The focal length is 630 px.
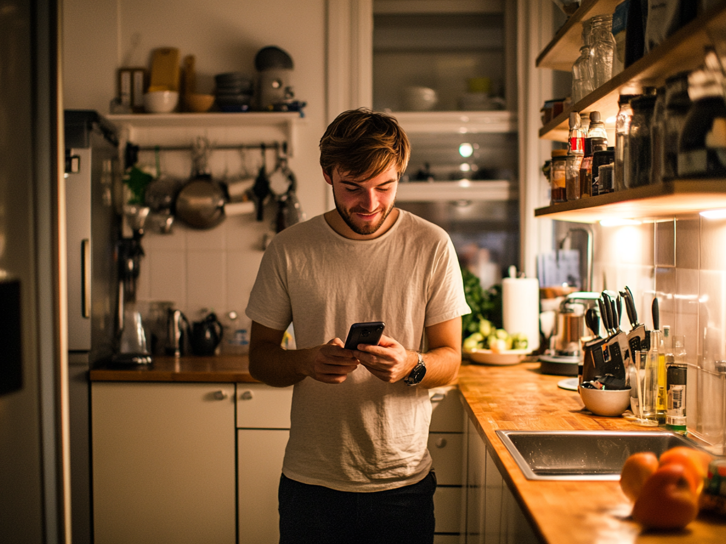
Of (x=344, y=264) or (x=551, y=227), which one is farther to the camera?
(x=551, y=227)

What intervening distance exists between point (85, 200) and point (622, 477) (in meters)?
2.27

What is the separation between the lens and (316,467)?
1405mm

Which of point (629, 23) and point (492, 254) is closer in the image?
point (629, 23)

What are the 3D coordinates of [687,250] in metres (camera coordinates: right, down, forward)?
(0.84, -0.06, 1.64)

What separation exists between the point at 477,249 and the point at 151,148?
1674 mm

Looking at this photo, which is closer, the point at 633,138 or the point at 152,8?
the point at 633,138

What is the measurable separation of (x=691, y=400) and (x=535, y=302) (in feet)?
3.94

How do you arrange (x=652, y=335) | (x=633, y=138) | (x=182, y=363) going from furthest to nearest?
1. (x=182, y=363)
2. (x=652, y=335)
3. (x=633, y=138)

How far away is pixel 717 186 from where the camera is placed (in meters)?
1.00

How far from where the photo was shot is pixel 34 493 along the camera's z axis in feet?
3.41

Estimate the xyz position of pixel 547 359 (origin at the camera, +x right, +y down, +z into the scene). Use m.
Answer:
(0.70, 0.33, 2.40)

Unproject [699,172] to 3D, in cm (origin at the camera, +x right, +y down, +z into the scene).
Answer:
(54, -16, 102)

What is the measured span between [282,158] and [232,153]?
25 centimetres

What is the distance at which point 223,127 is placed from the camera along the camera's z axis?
10.00 ft

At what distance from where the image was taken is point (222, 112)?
292 centimetres

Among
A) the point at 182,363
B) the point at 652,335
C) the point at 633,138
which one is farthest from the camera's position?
the point at 182,363

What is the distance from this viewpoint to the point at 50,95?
105 cm

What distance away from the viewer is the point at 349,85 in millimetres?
3050

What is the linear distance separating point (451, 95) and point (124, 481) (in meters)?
2.33

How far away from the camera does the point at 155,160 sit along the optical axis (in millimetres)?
3036

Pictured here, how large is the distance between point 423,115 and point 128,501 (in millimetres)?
2157

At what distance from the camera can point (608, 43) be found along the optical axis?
65.0 inches
